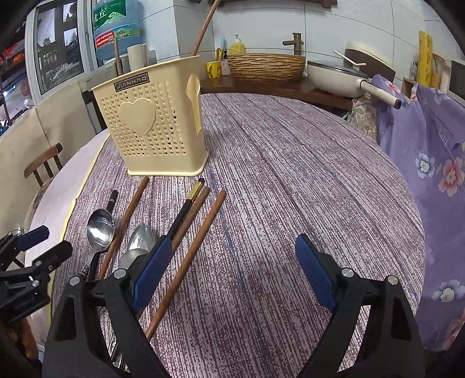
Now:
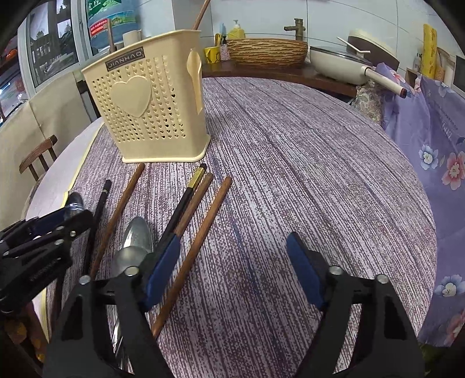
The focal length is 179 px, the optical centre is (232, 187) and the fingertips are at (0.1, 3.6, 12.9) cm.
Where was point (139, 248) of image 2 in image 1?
[144, 250]
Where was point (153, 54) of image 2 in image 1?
[157, 80]
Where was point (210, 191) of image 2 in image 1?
[207, 203]
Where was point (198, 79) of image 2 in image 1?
[197, 101]
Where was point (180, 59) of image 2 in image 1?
[181, 85]
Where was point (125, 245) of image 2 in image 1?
[130, 248]
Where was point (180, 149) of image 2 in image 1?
[180, 165]
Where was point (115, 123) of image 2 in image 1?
[122, 139]
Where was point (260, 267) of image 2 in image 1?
[248, 269]
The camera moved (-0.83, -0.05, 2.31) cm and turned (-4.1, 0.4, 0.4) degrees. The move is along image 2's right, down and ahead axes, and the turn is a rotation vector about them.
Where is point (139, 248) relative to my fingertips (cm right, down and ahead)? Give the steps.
In image 1: (144, 250)
Lens distortion: too large to triangulate
Depth: about 12.8 cm
Right of the camera: about -7.7 cm
Down from the camera: about 5.0 cm
Offset = (right, down, depth) - fingertips = (-7.7, 5.0, 12.8) - (0.1, 3.6, 12.9) = (-7.8, 1.4, -0.1) cm
Between the fingers? no
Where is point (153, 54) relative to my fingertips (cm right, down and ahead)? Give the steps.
In image 1: (157, 80)
Lens distortion: too large to triangulate
Depth: about 11.8 cm
Right of the camera: about -7.3 cm
Down from the camera: about -12.2 cm
Offset = (right, down, depth) - fingertips = (-7.3, -12.2, 11.8) - (0.1, 3.6, 12.9) = (-7.4, -15.8, -1.1) cm
Between the fingers? no
